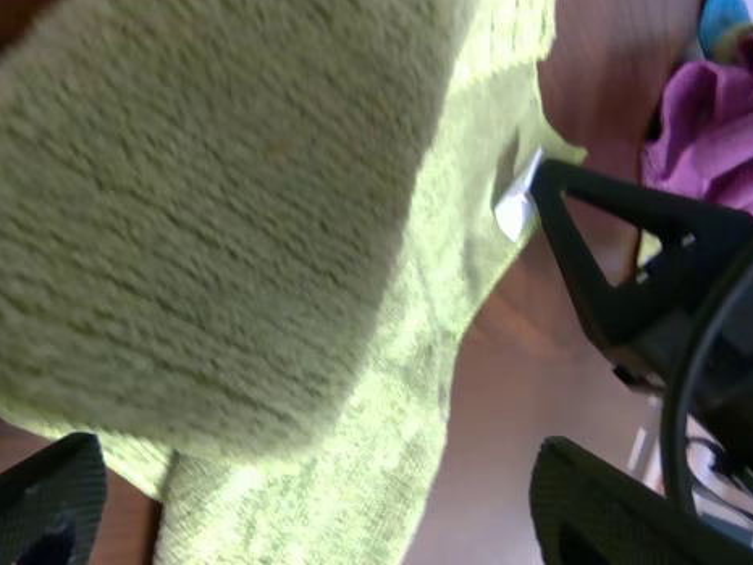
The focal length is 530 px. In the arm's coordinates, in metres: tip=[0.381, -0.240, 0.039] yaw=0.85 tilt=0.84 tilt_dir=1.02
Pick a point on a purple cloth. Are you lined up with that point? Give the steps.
Purple cloth: at (740, 112)
Spot straight below the gripper: (155, 367)
Gap right in the image ≈ 0.427 m
Gap up in the image ≈ 0.057 m
Image right, in the arm's axes = (cos(yaw), sin(yaw)) = (cos(0.85), sin(0.85)) = (0.660, 0.751)
Image up, in the arm's axes = (-sin(yaw), cos(yaw)) = (-0.751, 0.660)
Move = gap right * image right + gap up * image up = 0.427 * (0.660, 0.751) + 0.057 * (-0.751, 0.660) = (0.239, 0.358) m
Goal = tip + move = (0.381, -0.240) + (0.239, 0.358) = (0.620, 0.118) m
Distance to move = sqrt(0.239^2 + 0.358^2) = 0.430 m
Lined up (within 0.02 m)? 0.430 >= 0.02, so no
